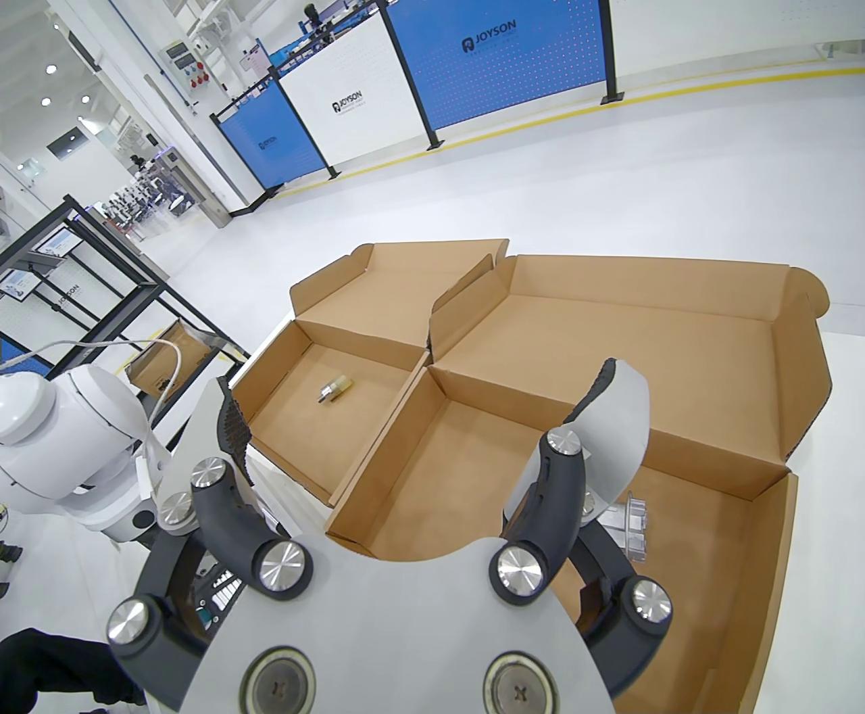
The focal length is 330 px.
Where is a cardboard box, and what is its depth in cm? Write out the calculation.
Pixel: (361, 316)
Edges: (271, 459), (415, 243)
Size in pixels = sqrt((415 - 271)^2 + (459 - 243)^2) = 260 px
Real size ≈ 45.5 cm
Distance = focal length * real size / size in pixels = 330 * 45.5 / 260 = 57.8 cm
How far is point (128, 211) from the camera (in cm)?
372.3
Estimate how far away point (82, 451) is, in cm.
23.0
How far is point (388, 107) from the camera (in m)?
2.95
